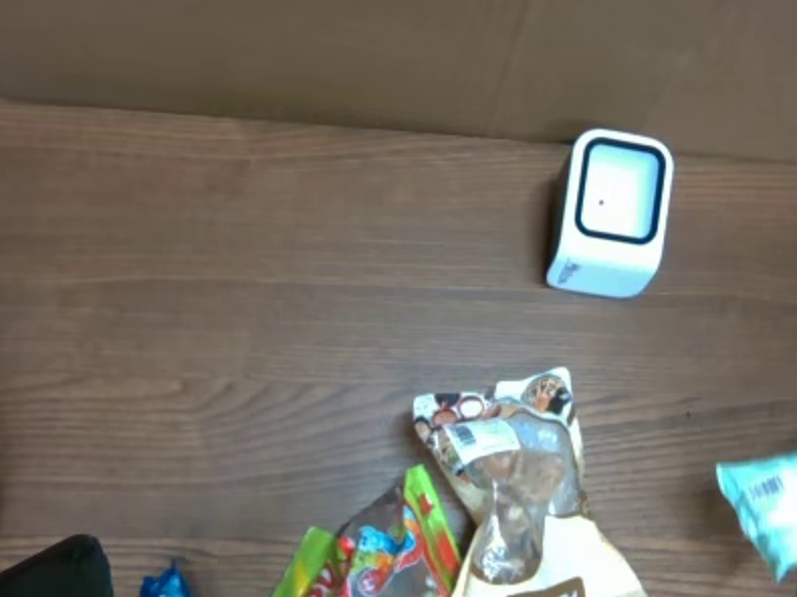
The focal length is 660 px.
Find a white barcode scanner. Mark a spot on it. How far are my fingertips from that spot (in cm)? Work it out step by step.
Where the fingertips would meet: at (442, 574), depth: about 9.5 cm
White barcode scanner: at (616, 178), depth: about 55.1 cm
Ahead = object depth - fingertip depth = 55.1 - 9.5 = 45.6 cm
Right of the fingertips: about 14.2 cm
Down from the fingertips: about -17.2 cm
Straight-line distance = sqrt(ahead^2 + right^2 + down^2) = sqrt(45.6^2 + 14.2^2 + (-17.2)^2) = 50.8 cm
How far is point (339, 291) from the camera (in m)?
0.57
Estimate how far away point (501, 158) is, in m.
0.64
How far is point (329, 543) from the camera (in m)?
0.49
